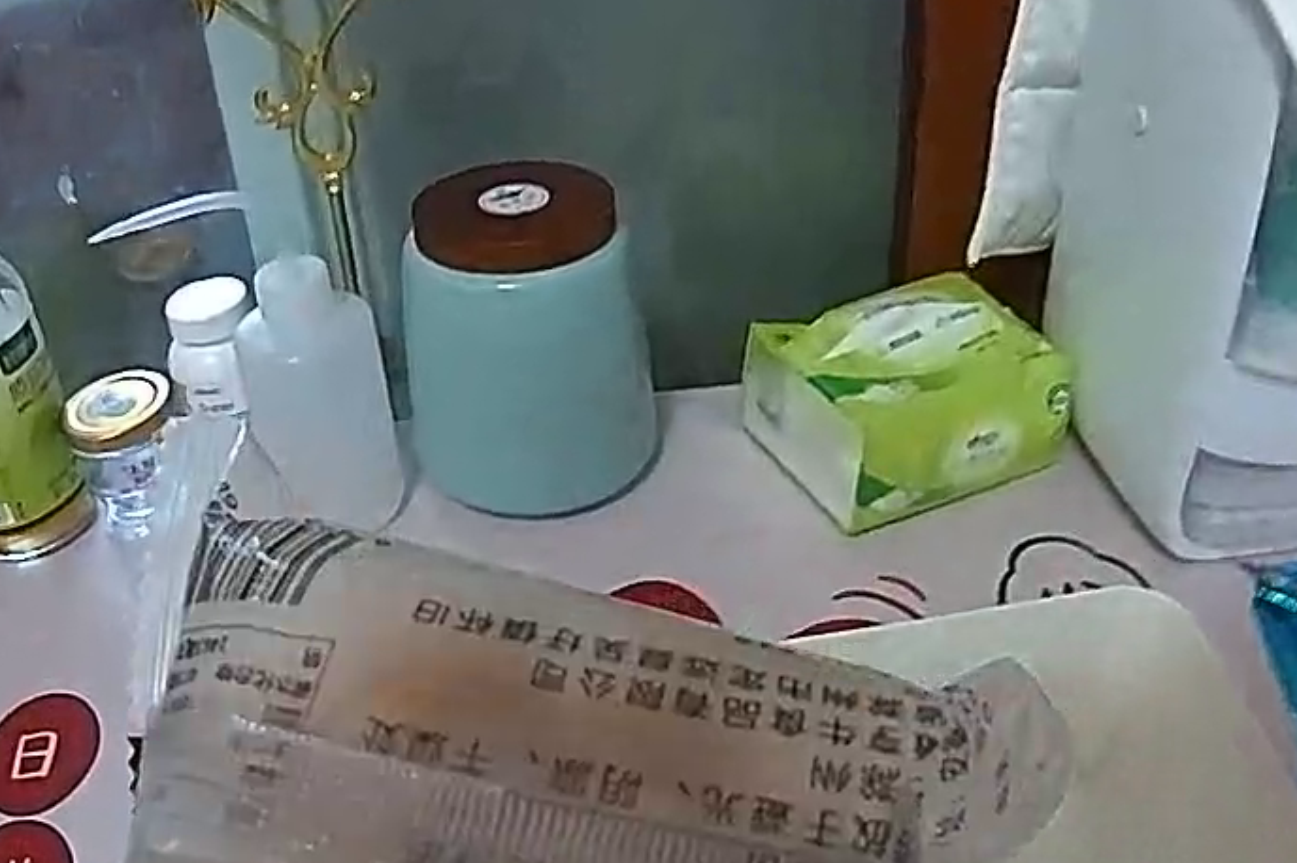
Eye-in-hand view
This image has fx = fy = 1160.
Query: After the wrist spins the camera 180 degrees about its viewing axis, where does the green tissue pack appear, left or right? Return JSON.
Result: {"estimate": "left"}
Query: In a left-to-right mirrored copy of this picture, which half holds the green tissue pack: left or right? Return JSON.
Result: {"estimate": "left"}
